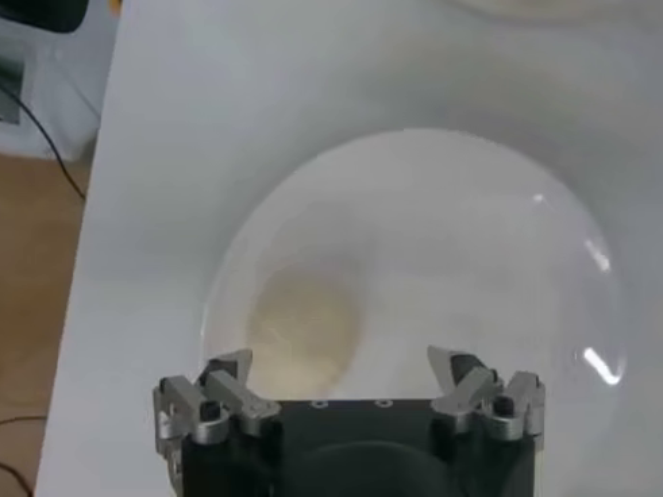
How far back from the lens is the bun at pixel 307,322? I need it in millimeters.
325 millimetres
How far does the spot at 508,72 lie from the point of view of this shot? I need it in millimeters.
340 millimetres
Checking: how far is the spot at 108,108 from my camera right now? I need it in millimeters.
302 millimetres
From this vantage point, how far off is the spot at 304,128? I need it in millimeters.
321 millimetres
